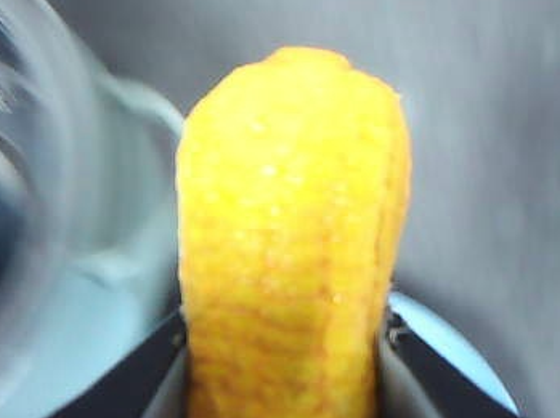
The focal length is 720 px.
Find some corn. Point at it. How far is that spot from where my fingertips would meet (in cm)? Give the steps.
Where the fingertips would meet: at (283, 327), depth ≈ 13.4 cm
Corn: at (294, 154), depth ≈ 10.1 cm
Forward = object depth - fingertip depth = 10.1 - 13.4 = -3.3 cm
Right of the fingertips ≈ 0.2 cm
Down from the fingertips ≈ -3.1 cm
Distance = sqrt(forward^2 + right^2 + down^2) = sqrt((-3.3)^2 + 0.2^2 + (-3.1)^2) = 4.5 cm
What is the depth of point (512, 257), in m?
0.360
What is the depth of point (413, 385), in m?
0.100
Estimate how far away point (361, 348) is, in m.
0.105
